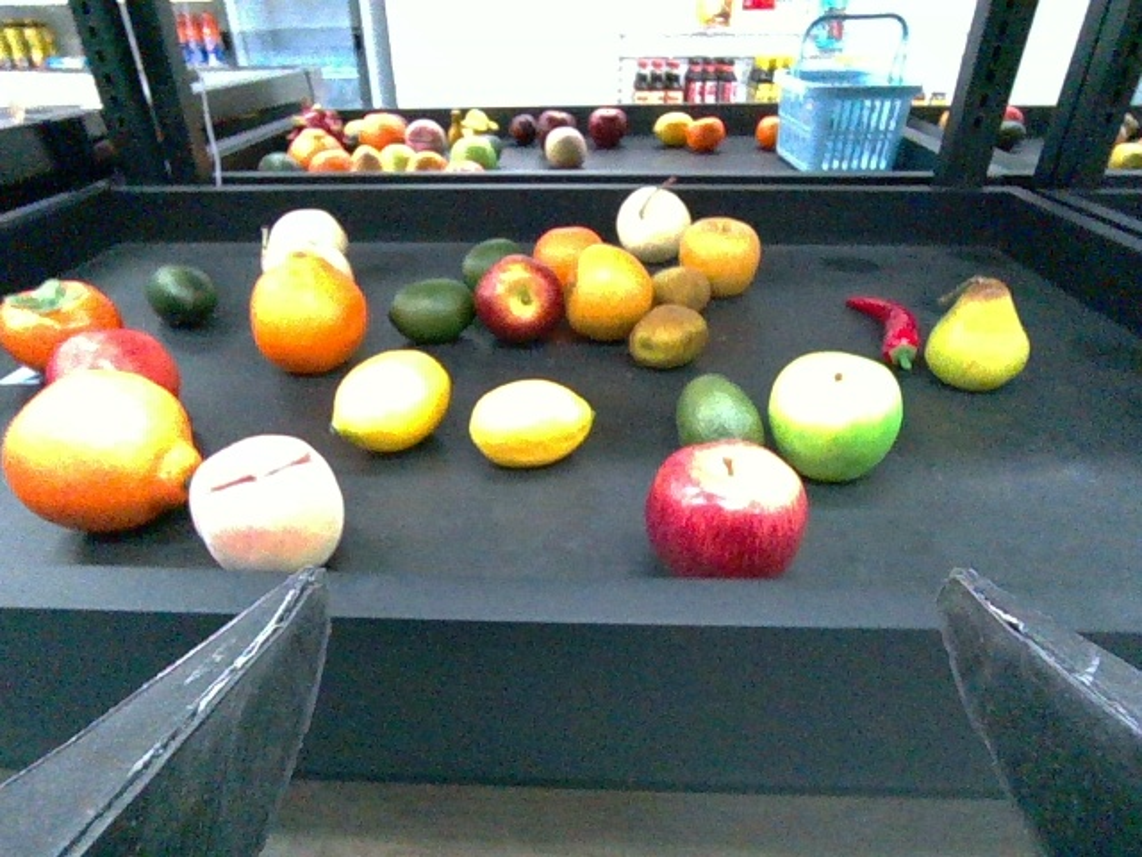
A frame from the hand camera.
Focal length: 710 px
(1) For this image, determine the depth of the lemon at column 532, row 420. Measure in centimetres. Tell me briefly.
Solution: Estimated at 47.7 centimeters.
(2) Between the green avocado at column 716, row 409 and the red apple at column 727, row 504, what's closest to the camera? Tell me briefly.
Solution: It looks like the red apple is nearer.
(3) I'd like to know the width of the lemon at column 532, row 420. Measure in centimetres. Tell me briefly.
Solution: 8.4 centimeters wide.
